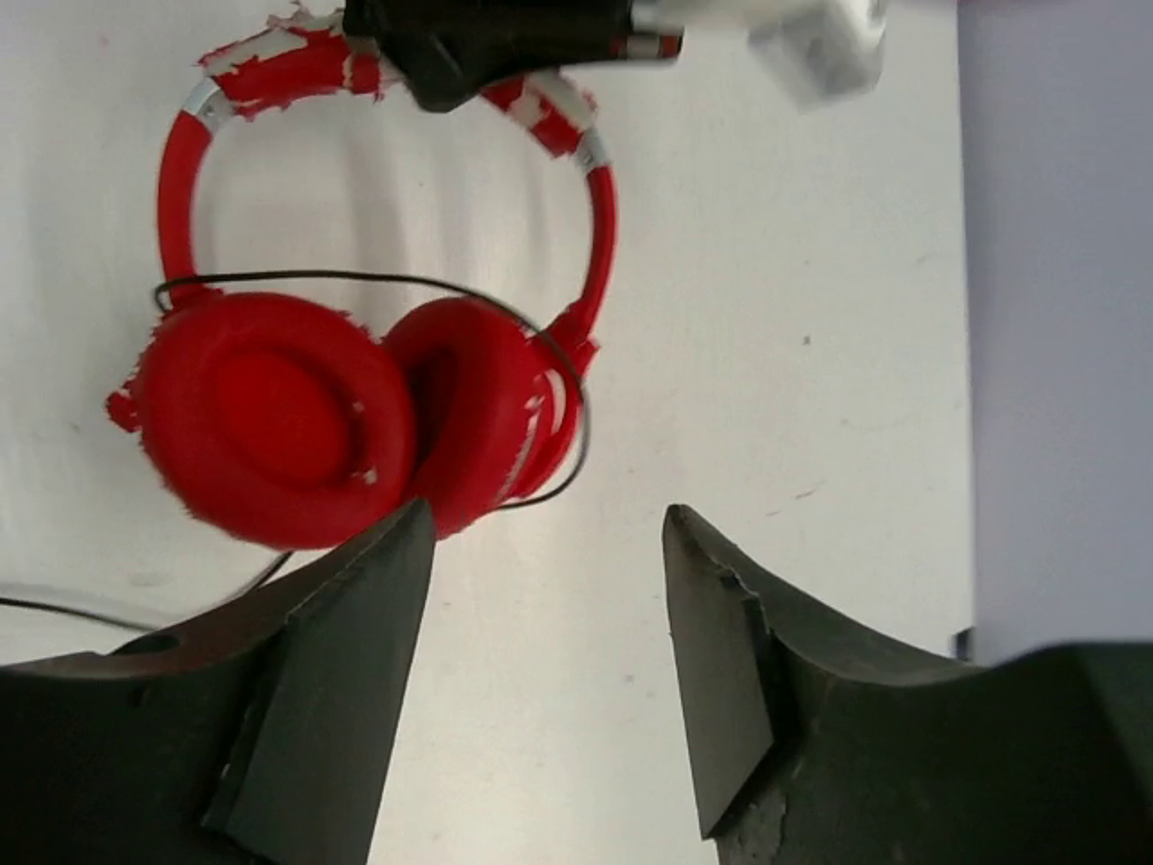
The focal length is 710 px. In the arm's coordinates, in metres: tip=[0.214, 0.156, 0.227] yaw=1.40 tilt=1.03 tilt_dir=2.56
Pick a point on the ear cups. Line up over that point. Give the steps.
Ear cups: pixel (272, 420)
Spot straight below the gripper: (391, 496)
Error right in the image ≈ -0.036 m
Error up in the image ≈ 0.024 m
Image right, in the arm's axes = (cos(yaw), sin(yaw)) = (cos(1.40), sin(1.40)) = (0.170, 0.985)
Image up, in the arm's axes = (-sin(yaw), cos(yaw)) = (-0.985, 0.170)
Move = error right * image right + error up * image up = -0.036 * (0.170, 0.985) + 0.024 * (-0.985, 0.170) = (-0.030, -0.031) m
Goal = tip + move = (0.214, 0.156) + (-0.030, -0.031) = (0.184, 0.125) m
Distance to move = sqrt((-0.030)^2 + (-0.031)^2) = 0.043 m
Lined up already (within 0.02 m)? 0.043 >= 0.02, so no
